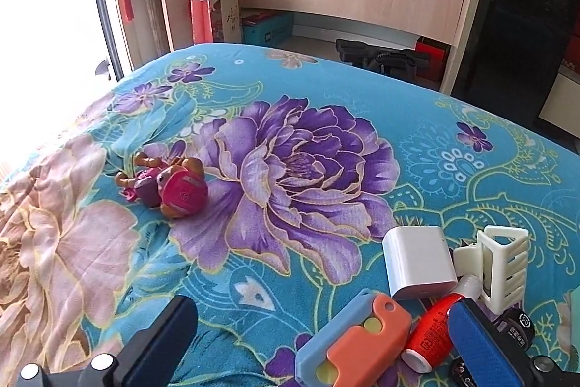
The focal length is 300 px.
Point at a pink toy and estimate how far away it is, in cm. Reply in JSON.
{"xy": [175, 189], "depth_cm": 19.3}
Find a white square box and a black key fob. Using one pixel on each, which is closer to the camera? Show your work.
White square box: at (419, 268), depth ≈ 17.6 cm
Black key fob: at (514, 328), depth ≈ 15.0 cm
Compare the depths: 15.0 < 17.6
Closer to the camera: black key fob
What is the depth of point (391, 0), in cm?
106.7
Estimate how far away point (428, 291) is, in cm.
17.9
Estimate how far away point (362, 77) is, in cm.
36.5
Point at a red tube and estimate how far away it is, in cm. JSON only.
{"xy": [433, 332], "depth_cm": 15.5}
